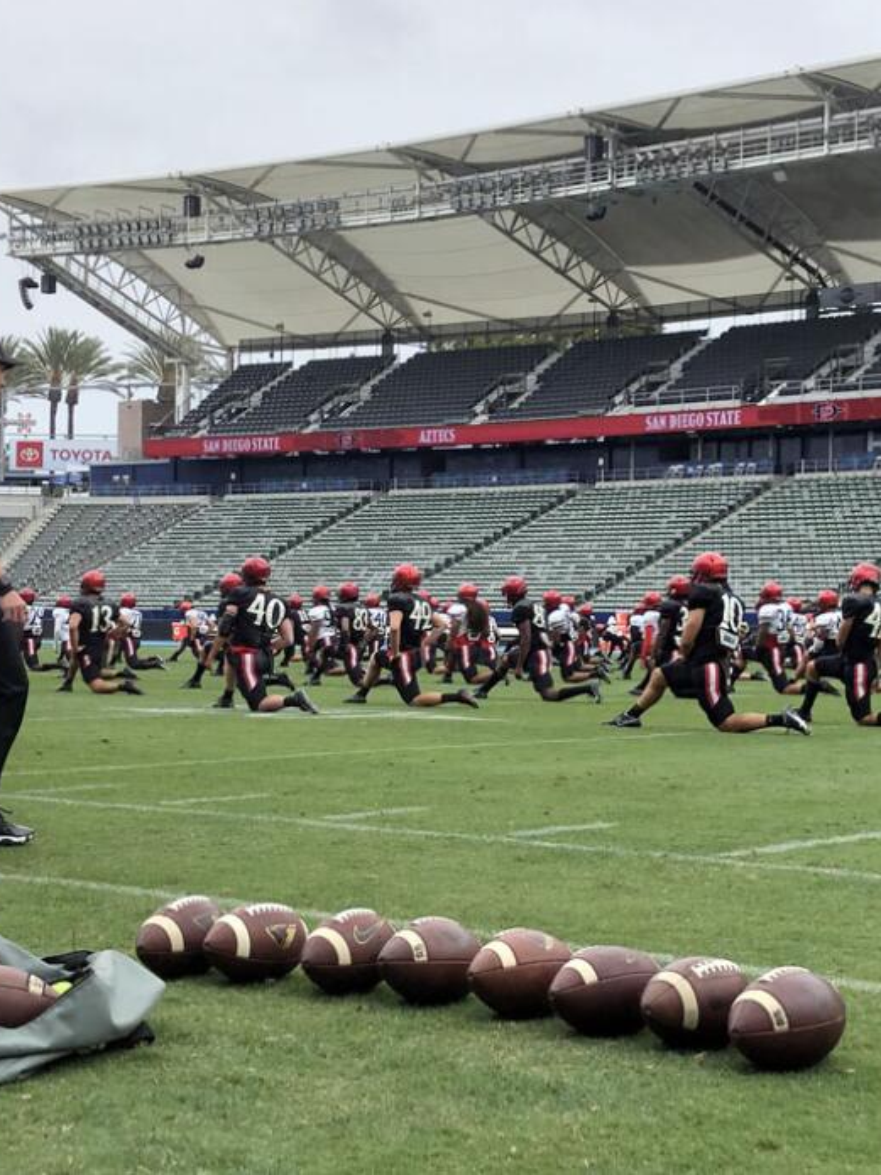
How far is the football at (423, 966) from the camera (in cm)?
502.3
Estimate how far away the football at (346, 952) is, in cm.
512.5
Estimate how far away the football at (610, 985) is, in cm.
467.6
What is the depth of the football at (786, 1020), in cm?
433.6
